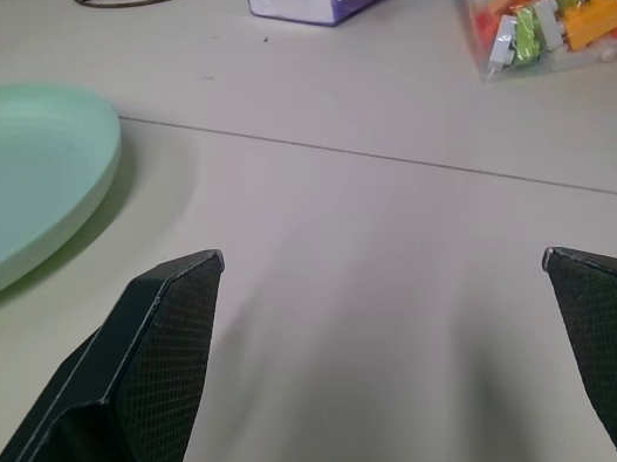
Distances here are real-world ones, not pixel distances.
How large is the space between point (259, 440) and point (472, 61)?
318 millimetres

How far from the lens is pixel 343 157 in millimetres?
261

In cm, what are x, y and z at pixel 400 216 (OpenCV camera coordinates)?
(4.4, -0.7, 21.9)

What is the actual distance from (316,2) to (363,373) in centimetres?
33.7

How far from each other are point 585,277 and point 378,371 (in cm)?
8.5

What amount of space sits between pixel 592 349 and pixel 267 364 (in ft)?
0.343

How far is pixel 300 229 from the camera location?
0.215 m

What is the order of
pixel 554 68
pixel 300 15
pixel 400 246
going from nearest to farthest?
pixel 400 246 < pixel 554 68 < pixel 300 15

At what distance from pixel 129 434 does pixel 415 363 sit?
0.117 meters

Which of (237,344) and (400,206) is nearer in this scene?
(237,344)

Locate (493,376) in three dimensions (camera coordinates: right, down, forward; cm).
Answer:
(6.2, 4.8, 15.1)

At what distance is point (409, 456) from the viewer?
135mm

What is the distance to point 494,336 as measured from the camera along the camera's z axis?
0.162m

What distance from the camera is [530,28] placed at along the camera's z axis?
0.302 m

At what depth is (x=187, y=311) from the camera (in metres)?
0.082

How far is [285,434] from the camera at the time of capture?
141 mm

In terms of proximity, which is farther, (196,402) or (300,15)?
(300,15)

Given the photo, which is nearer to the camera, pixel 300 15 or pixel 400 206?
pixel 400 206

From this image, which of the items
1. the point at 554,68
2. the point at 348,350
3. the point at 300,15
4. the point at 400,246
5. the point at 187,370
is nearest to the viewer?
the point at 187,370

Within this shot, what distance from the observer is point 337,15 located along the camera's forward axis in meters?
0.408

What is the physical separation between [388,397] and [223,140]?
186 mm

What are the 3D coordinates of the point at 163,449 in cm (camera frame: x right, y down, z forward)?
(-2.2, 3.3, 6.9)

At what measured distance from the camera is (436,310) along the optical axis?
174mm
